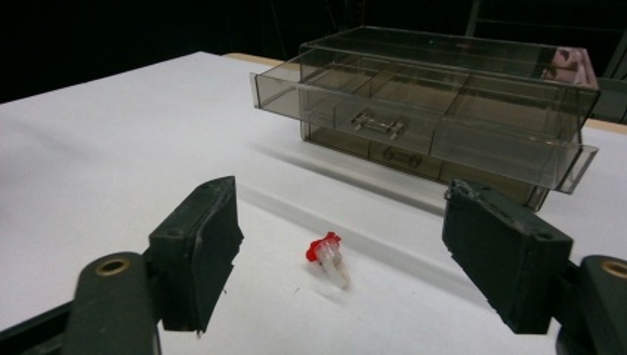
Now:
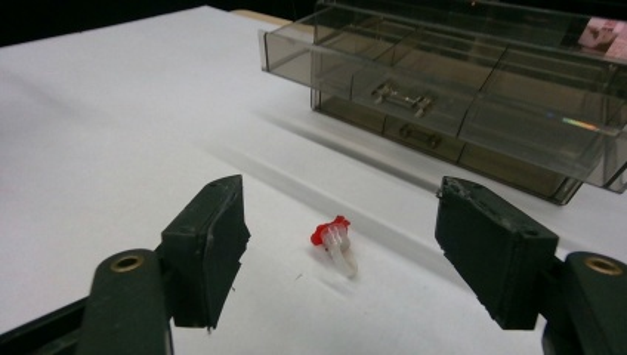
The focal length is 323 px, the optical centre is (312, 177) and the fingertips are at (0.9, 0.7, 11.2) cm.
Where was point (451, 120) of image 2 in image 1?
[424, 140]
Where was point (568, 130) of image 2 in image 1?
[526, 144]
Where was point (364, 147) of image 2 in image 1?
[352, 171]
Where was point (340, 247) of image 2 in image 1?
[333, 261]
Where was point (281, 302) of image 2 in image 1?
[281, 314]
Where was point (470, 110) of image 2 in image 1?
[440, 130]
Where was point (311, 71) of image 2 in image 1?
[299, 106]
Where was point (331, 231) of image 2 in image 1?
[323, 247]
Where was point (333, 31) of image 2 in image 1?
[317, 69]
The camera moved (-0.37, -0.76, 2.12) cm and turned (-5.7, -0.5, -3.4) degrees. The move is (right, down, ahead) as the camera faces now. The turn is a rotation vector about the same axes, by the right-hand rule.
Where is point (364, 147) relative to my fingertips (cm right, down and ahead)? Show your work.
Match in image 1: (352, 171)
Lens distortion: small
Corrected for the turn = (352, 171) rotated by (5.7, 0.5, 3.4) degrees = (356, 141)
Disparity in x = 356 - 364 = -8 px, too small to triangulate
Estimated depth: about 28.9 cm
Right of the camera = (x - centre x) * depth / focal length = (364 - 312) * 28.9 / 323 = 4.7 cm
Down from the camera = (y - centre y) * depth / focal length = (147 - 177) * 28.9 / 323 = -2.7 cm
From the fingertips = (right, down, depth) - fingertips = (4.7, -2.7, 28.9) - (0.9, 0.7, 11.2) = (3.8, -3.4, 17.7) cm
Would closing now pinch that exact spot? no
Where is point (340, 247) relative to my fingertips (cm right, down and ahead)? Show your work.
Match in image 1: (333, 261)
Lens distortion: small
Corrected for the turn = (333, 261) rotated by (5.7, 0.5, 3.4) degrees = (331, 229)
Disparity in y = 229 - 247 = -18 px
Pixels from centre = 229 - 177 = 52 px
Depth = (focal length * move down - pixels from centre * move ahead) / disparity = (323 * (-0.76) - 52 * 2.12) / (-18) = (-245.48 - 110.24) / (-18) = -355.72 / (-18) = 19.8 cm
Right of the camera = (x - centre x) * depth / focal length = (340 - 312) * 19.8 / 323 = 1.7 cm
Down from the camera = (y - centre y) * depth / focal length = (247 - 177) * 19.8 / 323 = 4.3 cm
From the fingertips = (right, down, depth) - fingertips = (1.7, 4.3, 19.8) - (0.9, 0.7, 11.2) = (0.8, 3.6, 8.6) cm
Would closing now pinch that exact spot? no
